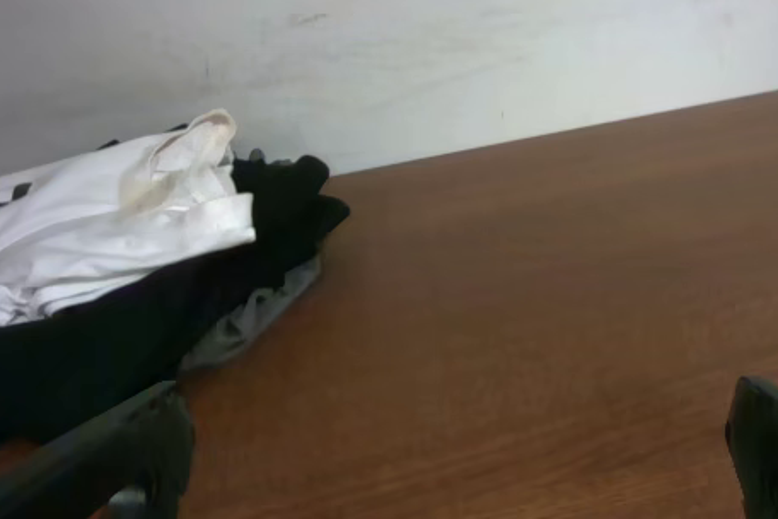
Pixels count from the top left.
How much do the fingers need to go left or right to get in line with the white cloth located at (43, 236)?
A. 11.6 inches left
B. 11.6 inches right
A
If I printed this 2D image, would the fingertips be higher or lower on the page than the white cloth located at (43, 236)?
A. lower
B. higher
A
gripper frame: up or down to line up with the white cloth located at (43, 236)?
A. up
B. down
B
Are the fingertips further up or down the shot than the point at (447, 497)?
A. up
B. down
A
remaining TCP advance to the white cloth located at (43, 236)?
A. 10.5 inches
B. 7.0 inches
A
